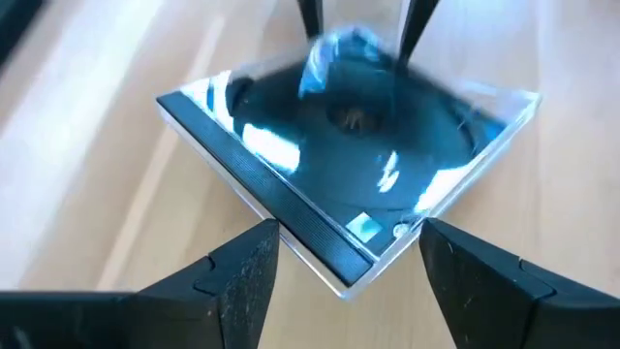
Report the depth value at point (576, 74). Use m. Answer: About 0.201 meters
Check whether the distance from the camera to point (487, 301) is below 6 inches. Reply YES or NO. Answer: YES
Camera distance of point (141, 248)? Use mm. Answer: About 177 millimeters
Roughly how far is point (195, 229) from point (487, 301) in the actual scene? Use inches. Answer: About 6.1 inches
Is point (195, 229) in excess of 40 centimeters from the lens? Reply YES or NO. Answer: NO
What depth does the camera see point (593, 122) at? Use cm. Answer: About 18.8 centimeters
